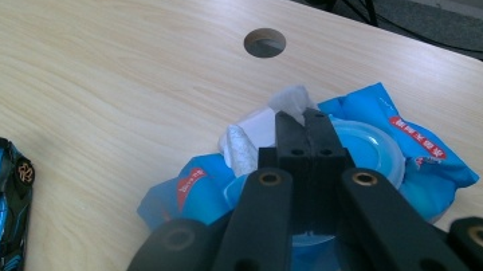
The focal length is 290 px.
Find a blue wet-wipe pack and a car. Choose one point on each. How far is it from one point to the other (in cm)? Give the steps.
Blue wet-wipe pack: at (438, 173), depth ≈ 20.8 cm
Car: at (11, 171), depth ≈ 22.9 cm
Difference across the image ≈ 32.5 cm
Depth difference = 22.9 - 20.8 = 2.1 cm
Straight-line distance = sqrt(difference across the image^2 + depth difference^2) = sqrt(32.5^2 + 2.1^2) = 32.6 cm
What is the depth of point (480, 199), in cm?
24.1
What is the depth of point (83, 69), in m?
0.319
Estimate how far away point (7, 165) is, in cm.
22.9
